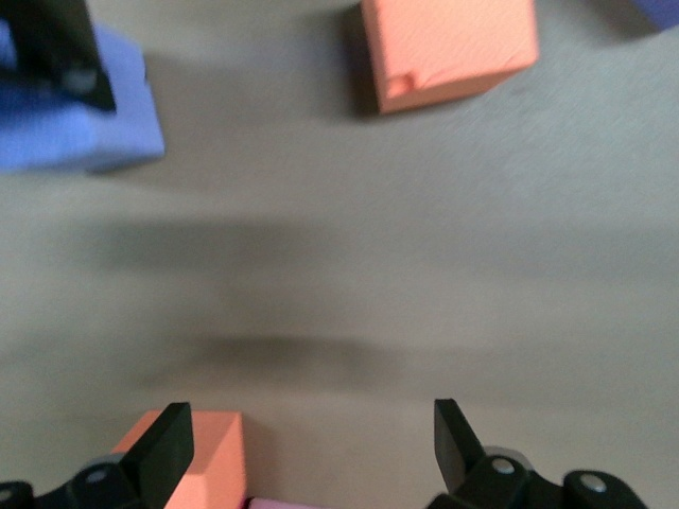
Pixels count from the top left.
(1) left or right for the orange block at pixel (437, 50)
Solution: The answer is right.
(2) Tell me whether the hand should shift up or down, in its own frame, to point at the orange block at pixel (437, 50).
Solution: Go up.
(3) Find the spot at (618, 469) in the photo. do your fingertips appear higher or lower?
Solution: In the photo, the fingertips appear higher than the spot at (618, 469).
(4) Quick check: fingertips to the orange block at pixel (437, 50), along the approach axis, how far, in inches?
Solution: Approx. 0.6 inches.
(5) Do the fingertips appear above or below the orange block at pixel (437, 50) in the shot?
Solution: The fingertips appear below the orange block at pixel (437, 50) in the shot.
